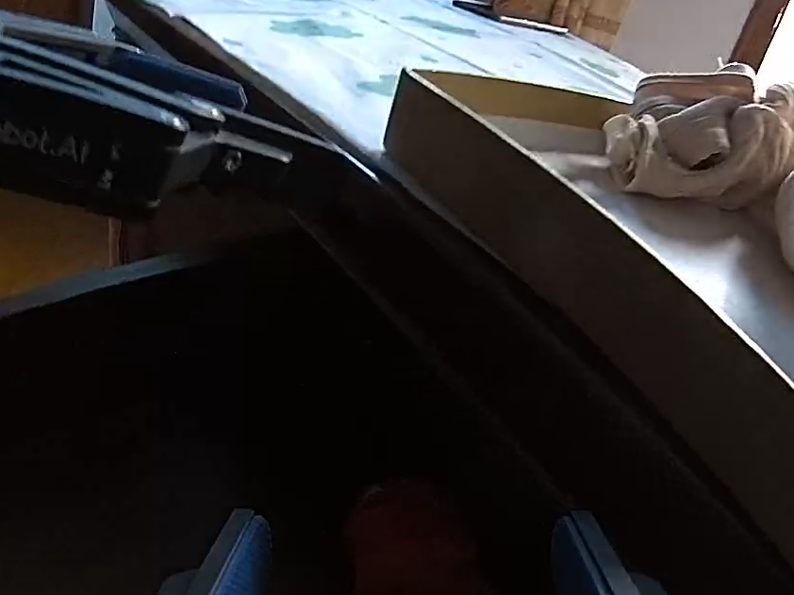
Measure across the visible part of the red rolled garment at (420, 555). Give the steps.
Actual span ≈ 5.4 cm
Edge pixels: (351, 582), (476, 535)
Span in the image = √((476 − 351)² + (582 − 535)²) = 134 px
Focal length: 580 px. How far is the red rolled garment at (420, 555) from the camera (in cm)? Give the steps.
Distance from the camera = focal length × actual span ÷ span in the image = 580 × 5.4 ÷ 134 = 23.4 cm
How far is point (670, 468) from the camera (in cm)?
12.8
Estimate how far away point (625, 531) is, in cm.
14.5
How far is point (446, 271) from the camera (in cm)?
17.2
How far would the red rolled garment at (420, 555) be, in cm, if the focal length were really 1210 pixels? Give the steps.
Distance from the camera = focal length × actual span ÷ span in the image = 1210 × 5.4 ÷ 134 = 48.8 cm
